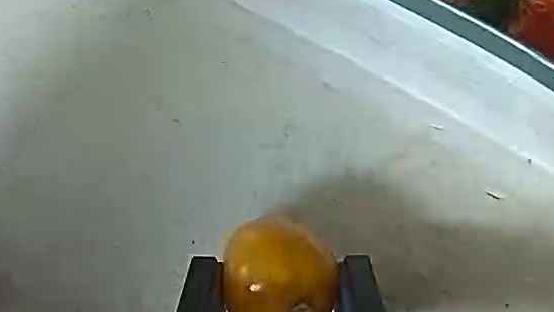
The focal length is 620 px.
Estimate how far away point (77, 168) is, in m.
0.156
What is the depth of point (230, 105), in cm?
15.6
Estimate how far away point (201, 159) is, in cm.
15.1
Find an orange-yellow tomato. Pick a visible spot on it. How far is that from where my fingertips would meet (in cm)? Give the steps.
Where the fingertips would meet: at (280, 293), depth: about 12.9 cm
Orange-yellow tomato: at (278, 263), depth: about 10.7 cm
Ahead = object depth - fingertip depth = 10.7 - 12.9 = -2.2 cm
Right of the fingertips: about -0.1 cm
Down from the fingertips: about -1.2 cm
Distance = sqrt(ahead^2 + right^2 + down^2) = sqrt((-2.2)^2 + (-0.1)^2 + (-1.2)^2) = 2.5 cm
